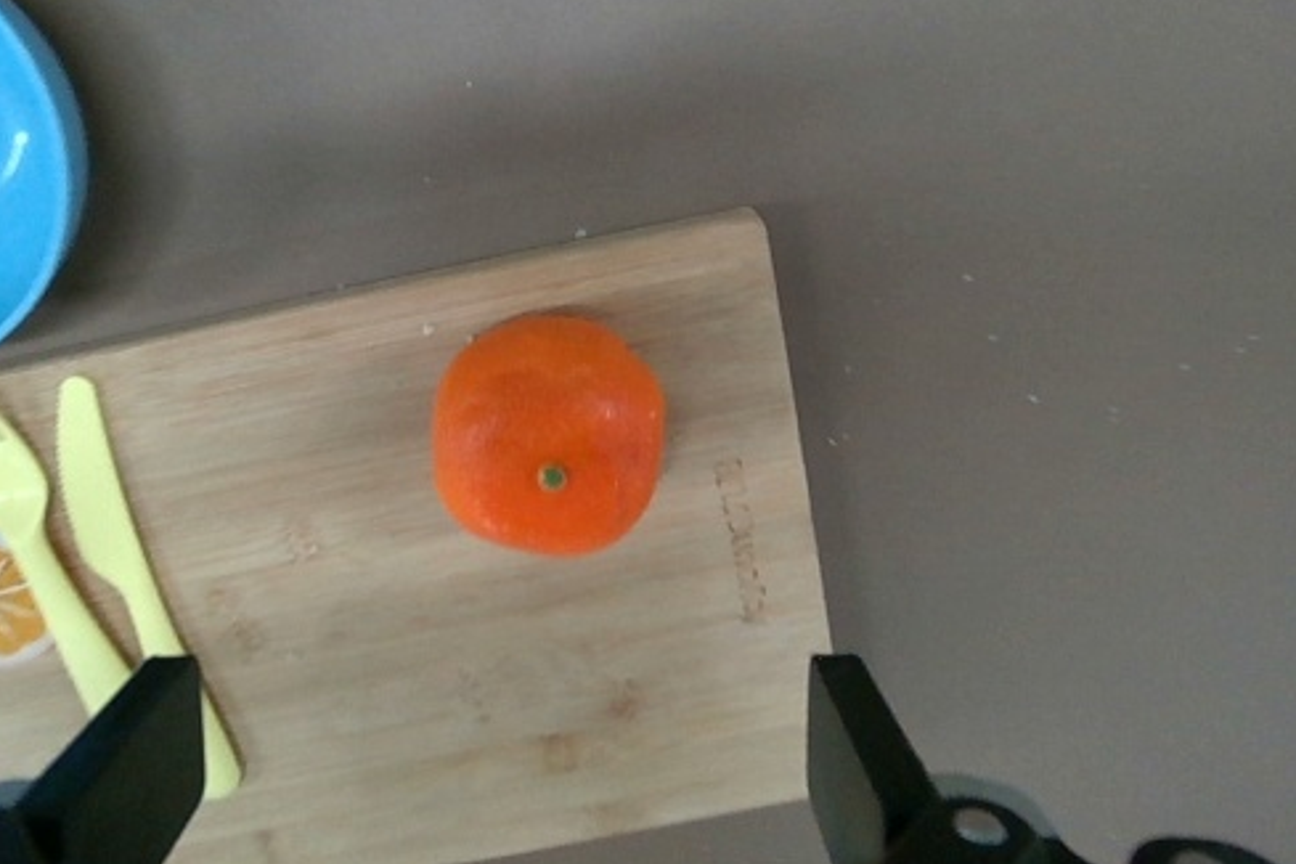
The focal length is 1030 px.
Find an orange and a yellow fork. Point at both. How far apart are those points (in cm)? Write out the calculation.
Orange: pixel (552, 435), depth ≈ 29.3 cm
Yellow fork: pixel (22, 531), depth ≈ 34.9 cm
Difference across the image ≈ 18.7 cm
Depth difference = 34.9 - 29.3 = 5.6 cm
Straight-line distance = √(difference across the image² + depth difference²) = √(18.7² + 5.6²) = 19.5 cm
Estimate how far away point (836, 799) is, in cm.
13.4
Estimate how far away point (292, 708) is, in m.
0.383
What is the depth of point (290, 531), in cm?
36.1
